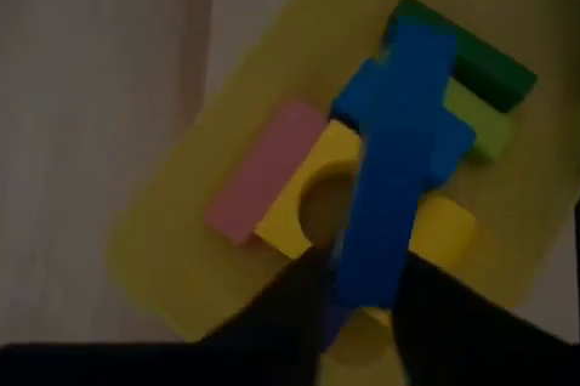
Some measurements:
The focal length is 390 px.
Suppose a half-photo thumbnail must exclude the long blue block near [391, 159]. Which half, left or right, should it show?
left
Which of the image's two halves, right or left, should you print if you want the part of the yellow tray near [175, 256] out of the print?
right
